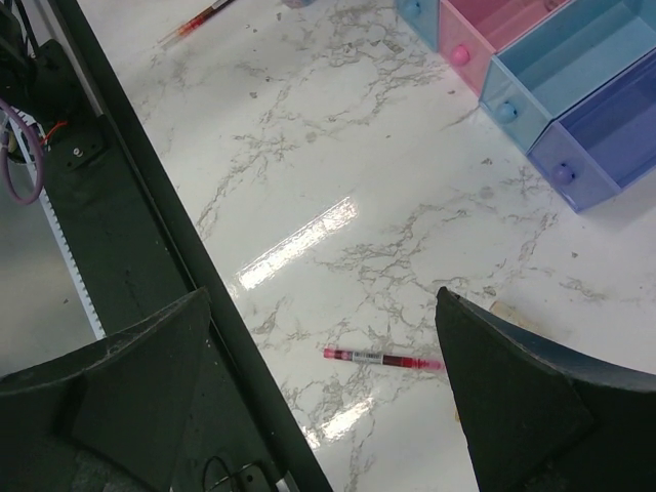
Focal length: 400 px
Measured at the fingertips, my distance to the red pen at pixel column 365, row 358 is 254 millimeters.
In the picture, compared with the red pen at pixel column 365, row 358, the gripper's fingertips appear higher.
